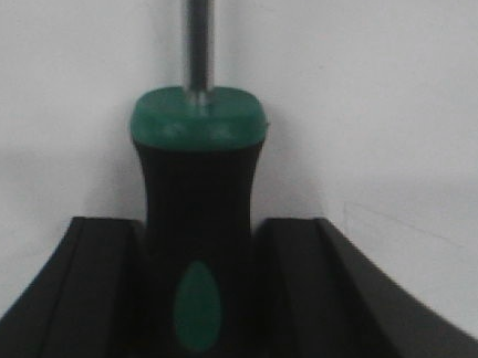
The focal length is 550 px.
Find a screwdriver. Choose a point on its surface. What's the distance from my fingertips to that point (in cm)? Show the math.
Where the fingertips would meet: pixel (201, 248), depth ≈ 12.0 cm
Screwdriver: pixel (198, 132), depth ≈ 9.1 cm
Ahead = object depth - fingertip depth = 9.1 - 12.0 = -2.9 cm
Right of the fingertips ≈ -0.1 cm
Down from the fingertips ≈ -2.7 cm
Straight-line distance = sqrt(ahead^2 + right^2 + down^2) = sqrt((-2.9)^2 + (-0.1)^2 + (-2.7)^2) = 4.0 cm
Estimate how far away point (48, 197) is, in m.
0.123
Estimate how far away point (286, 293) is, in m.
0.092
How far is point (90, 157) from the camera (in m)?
0.119
